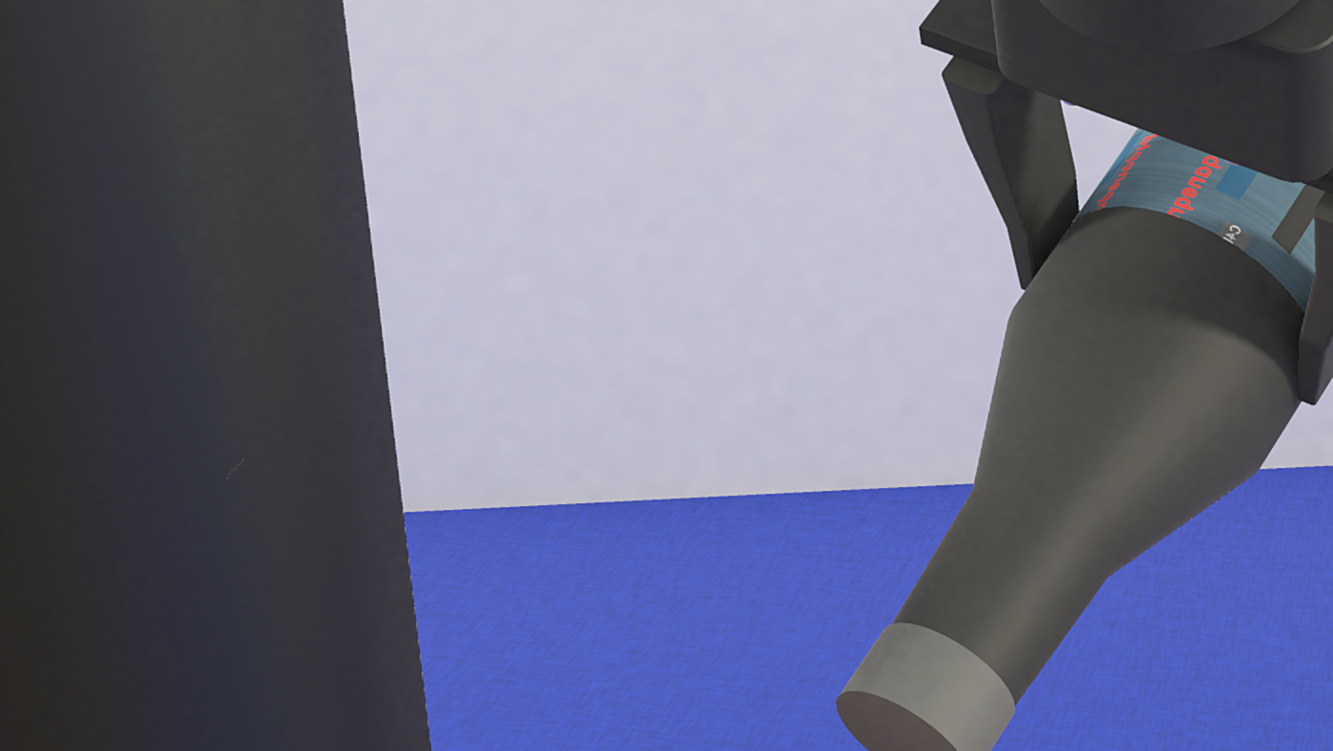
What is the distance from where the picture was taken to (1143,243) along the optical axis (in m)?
0.571

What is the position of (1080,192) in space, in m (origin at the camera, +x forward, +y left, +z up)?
(2.806, -0.407, 0.180)

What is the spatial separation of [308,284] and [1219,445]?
40.3cm

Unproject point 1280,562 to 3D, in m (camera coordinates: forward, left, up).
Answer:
(2.713, -0.584, -0.178)

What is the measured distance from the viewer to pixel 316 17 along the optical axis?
0.181 m

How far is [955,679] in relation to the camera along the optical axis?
538 mm

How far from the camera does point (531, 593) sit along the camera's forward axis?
270.7 centimetres

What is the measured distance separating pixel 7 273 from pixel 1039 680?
93.57 inches

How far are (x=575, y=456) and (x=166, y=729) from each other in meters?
2.696

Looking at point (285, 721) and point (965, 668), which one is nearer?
point (285, 721)

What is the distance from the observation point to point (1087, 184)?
2.804 metres

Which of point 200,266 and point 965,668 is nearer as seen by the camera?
point 200,266

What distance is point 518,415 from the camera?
286.4 centimetres

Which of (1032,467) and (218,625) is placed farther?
(1032,467)

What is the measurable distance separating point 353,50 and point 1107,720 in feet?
3.120

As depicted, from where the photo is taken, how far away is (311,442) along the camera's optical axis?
0.187 m

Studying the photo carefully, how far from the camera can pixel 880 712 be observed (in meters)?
0.543

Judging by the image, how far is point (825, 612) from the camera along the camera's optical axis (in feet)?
8.684

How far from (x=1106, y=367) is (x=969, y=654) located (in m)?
0.065

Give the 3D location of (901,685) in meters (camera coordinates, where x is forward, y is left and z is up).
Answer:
(0.537, -0.044, -0.058)

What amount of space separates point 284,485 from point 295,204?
1.9 centimetres
